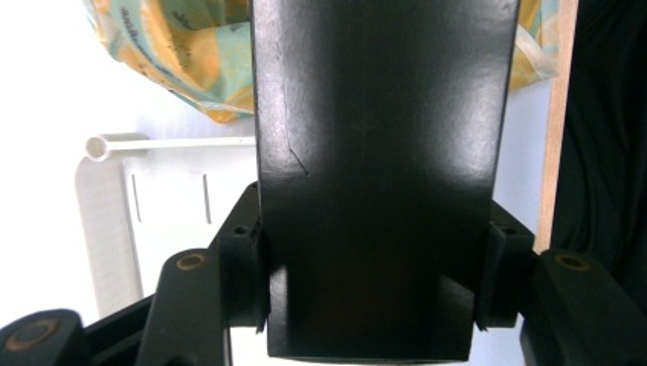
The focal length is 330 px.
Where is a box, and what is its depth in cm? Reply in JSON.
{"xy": [382, 176], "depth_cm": 7.3}
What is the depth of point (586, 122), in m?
0.278
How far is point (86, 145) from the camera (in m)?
0.194
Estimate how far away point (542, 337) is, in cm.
6.3
